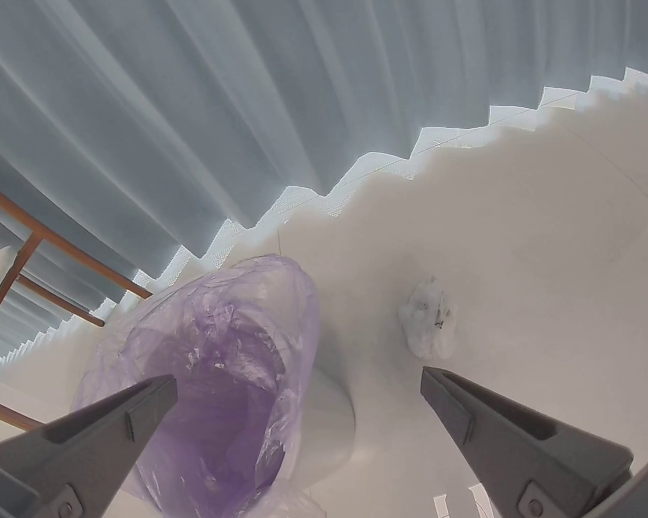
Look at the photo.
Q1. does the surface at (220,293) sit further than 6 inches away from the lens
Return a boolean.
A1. true

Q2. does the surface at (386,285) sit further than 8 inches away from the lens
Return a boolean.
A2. true

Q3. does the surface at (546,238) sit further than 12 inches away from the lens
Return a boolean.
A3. true

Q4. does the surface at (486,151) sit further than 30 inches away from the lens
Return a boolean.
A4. false

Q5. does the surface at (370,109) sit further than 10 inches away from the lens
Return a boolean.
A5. true

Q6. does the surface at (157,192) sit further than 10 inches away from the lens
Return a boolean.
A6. true

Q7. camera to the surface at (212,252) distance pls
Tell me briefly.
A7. Around 28.9 inches.

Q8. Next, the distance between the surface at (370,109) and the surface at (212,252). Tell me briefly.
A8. Estimated: 22.3 inches.

